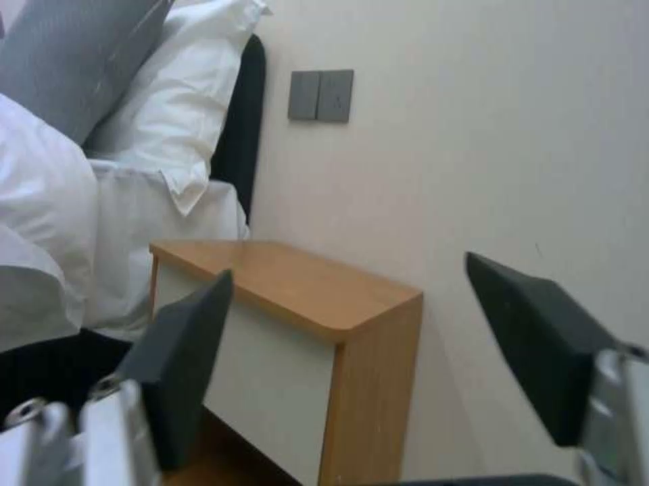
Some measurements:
From the lens, the surface at 433,59 is about 65.3 cm away.
Between the surface at 334,343 and the surface at 459,455, the more distant from the lens is the surface at 459,455.
From the camera's viewpoint, the farther of the surface at 287,177 and the surface at 568,145 is the surface at 287,177.
The straight-line distance between the surface at 8,201 and the surface at 137,291 is 27.6 cm.
The estimated depth of the surface at 8,201 from the camera is 36.9 cm.
